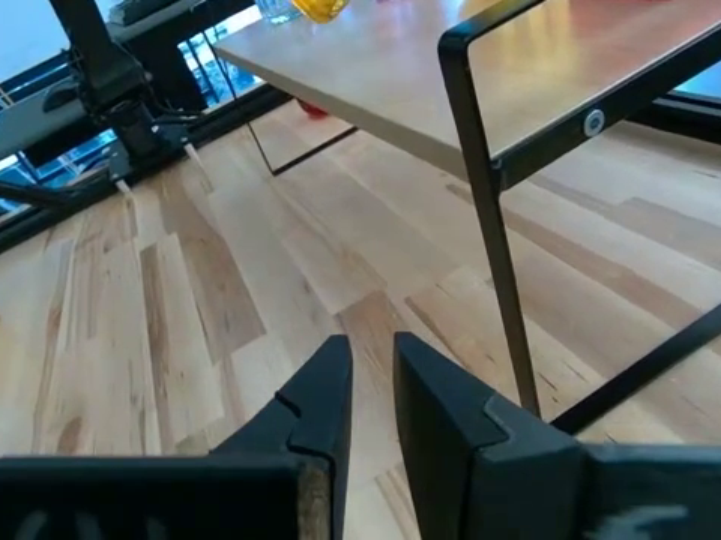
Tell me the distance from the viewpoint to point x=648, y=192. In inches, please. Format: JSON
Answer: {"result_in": 12.8}
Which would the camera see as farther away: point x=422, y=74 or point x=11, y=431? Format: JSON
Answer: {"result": "point x=11, y=431"}
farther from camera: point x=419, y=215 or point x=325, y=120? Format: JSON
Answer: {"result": "point x=325, y=120"}
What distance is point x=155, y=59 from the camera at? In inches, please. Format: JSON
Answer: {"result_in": 37.8}
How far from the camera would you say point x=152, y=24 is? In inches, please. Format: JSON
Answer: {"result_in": 36.9}
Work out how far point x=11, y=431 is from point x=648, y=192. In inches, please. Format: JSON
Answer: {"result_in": 18.8}
